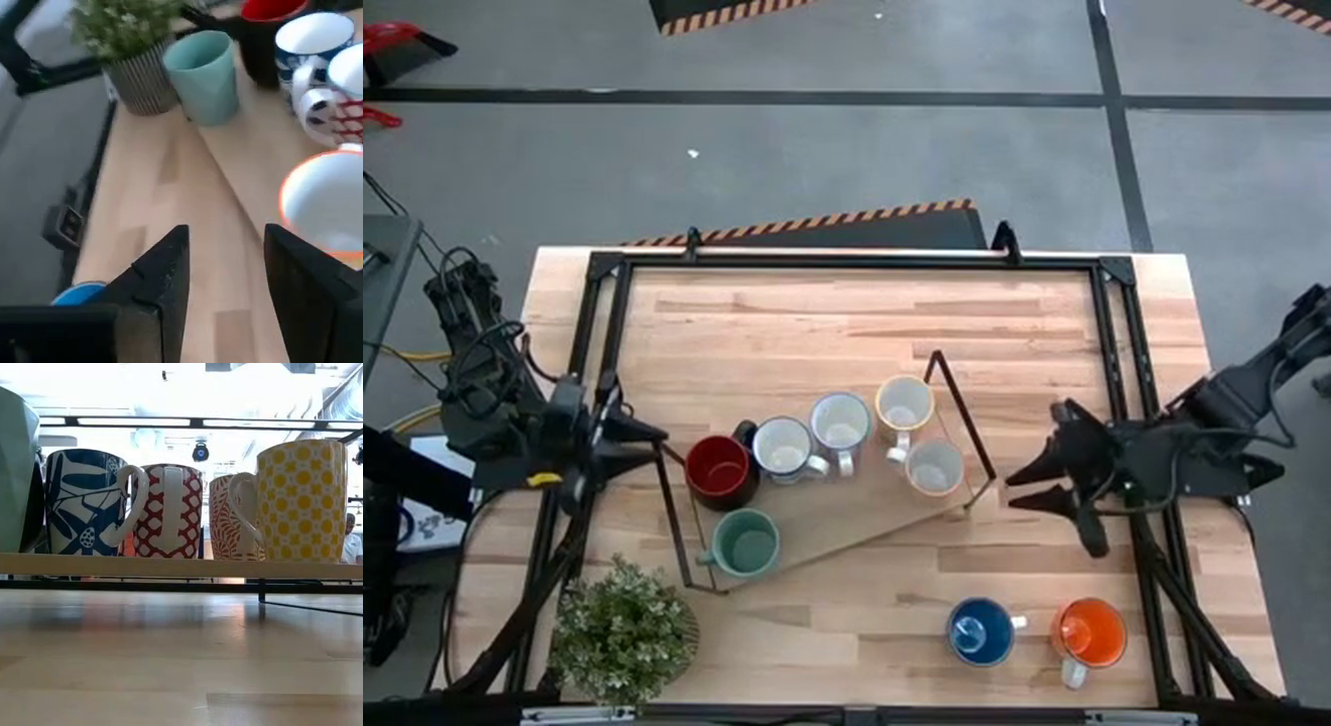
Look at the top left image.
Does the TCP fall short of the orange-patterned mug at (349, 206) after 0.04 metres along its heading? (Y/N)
Y
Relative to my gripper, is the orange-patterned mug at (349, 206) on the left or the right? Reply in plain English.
Compared with the jaws, the orange-patterned mug at (349, 206) is off to the right.
